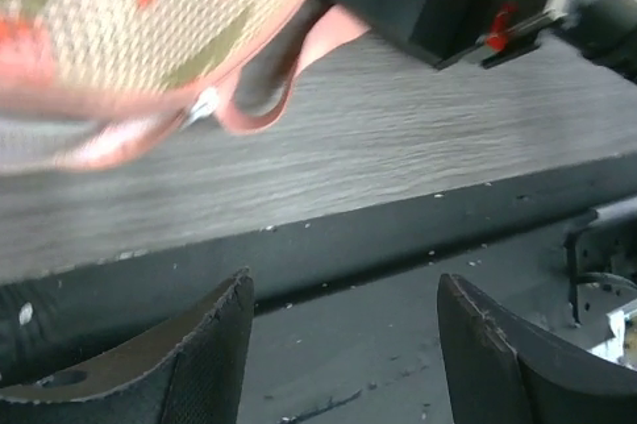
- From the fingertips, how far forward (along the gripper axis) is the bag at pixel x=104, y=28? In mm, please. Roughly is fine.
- 38 millimeters
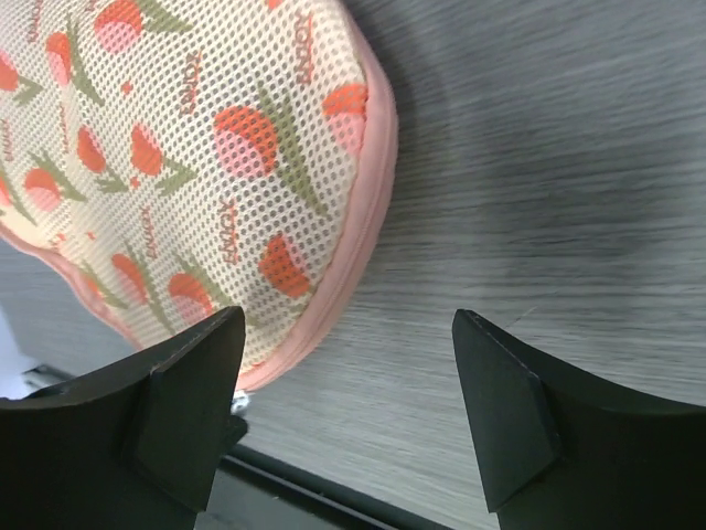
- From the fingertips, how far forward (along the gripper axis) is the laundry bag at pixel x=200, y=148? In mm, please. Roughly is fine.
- 50 millimeters
